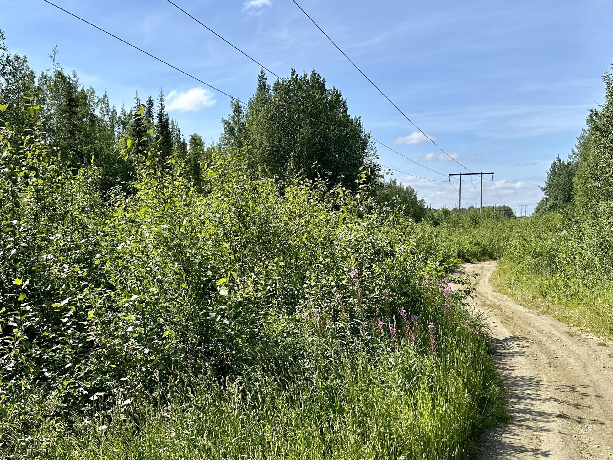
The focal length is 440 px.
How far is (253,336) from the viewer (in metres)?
5.52

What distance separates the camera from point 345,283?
7.12 meters

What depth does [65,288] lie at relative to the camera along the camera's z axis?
5.38 metres

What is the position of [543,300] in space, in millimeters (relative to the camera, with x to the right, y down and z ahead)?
(7624, 2287, 14445)

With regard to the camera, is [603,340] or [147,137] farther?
[603,340]

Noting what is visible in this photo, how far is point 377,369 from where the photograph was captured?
5.66 m

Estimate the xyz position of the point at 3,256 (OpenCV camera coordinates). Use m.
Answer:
(-3.99, 0.35, 5.55)

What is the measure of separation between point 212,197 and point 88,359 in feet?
13.3

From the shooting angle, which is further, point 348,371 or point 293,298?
point 293,298

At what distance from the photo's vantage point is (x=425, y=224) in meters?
31.0

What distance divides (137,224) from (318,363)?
324 centimetres

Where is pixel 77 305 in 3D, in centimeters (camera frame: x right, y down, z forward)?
(-272, 90, 503)

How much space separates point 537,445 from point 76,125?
1553 inches

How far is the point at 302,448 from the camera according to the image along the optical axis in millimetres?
3915

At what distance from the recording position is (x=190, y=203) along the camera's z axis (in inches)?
318

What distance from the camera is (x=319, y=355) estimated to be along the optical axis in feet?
17.5

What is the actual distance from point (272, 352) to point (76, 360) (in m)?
2.28

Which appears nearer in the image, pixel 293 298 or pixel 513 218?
pixel 293 298

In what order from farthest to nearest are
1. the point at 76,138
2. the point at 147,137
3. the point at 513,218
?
the point at 513,218 → the point at 76,138 → the point at 147,137

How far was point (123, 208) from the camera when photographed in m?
6.77

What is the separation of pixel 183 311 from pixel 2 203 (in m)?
3.25

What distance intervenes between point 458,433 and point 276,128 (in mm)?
39267

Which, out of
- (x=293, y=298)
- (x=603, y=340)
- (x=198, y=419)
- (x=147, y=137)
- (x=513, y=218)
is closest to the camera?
(x=198, y=419)
